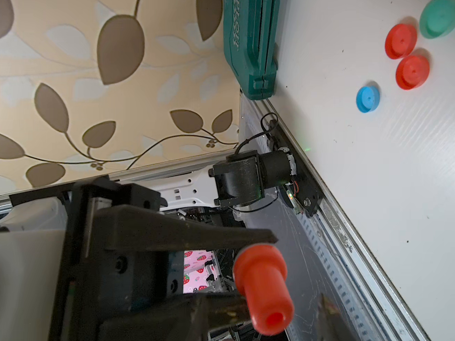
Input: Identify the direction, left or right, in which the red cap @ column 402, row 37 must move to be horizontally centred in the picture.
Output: Left
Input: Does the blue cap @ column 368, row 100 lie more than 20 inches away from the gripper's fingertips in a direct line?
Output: No
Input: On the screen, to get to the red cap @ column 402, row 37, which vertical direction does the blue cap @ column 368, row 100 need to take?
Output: Up
